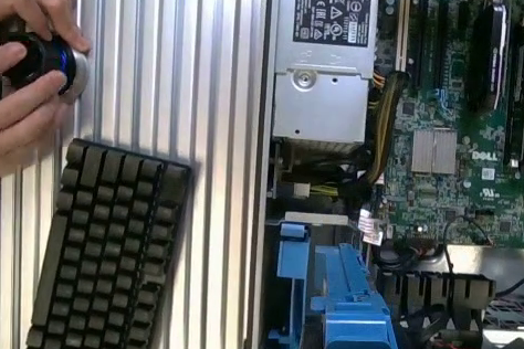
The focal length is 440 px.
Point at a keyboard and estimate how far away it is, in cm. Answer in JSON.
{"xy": [105, 274], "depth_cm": 43.9}
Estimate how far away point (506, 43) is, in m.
0.371
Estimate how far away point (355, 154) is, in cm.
39.0
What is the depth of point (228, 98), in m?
0.463
